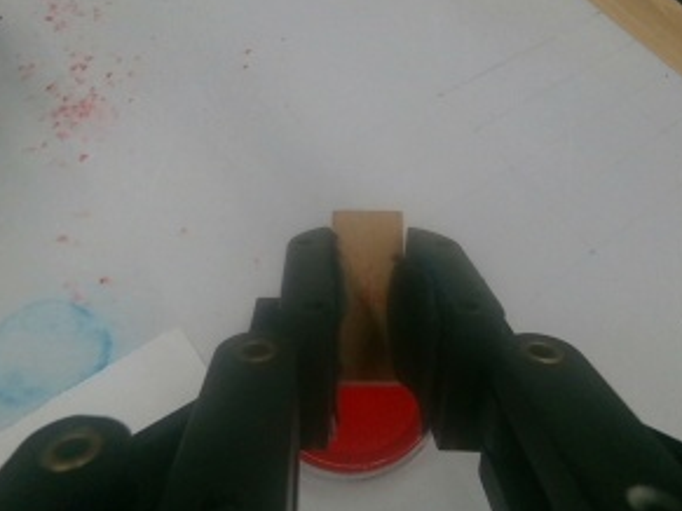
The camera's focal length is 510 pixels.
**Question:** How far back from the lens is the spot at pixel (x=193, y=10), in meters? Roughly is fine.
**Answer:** 0.30 m

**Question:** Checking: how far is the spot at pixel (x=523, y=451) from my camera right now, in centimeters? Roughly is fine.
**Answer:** 6 cm

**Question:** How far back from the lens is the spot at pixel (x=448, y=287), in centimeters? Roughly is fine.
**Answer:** 9 cm

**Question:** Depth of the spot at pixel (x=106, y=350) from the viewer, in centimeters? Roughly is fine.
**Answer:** 21 cm

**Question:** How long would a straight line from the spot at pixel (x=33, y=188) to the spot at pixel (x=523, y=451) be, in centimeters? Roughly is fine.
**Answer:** 25 cm

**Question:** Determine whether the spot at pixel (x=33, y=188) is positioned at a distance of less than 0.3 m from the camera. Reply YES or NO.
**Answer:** YES

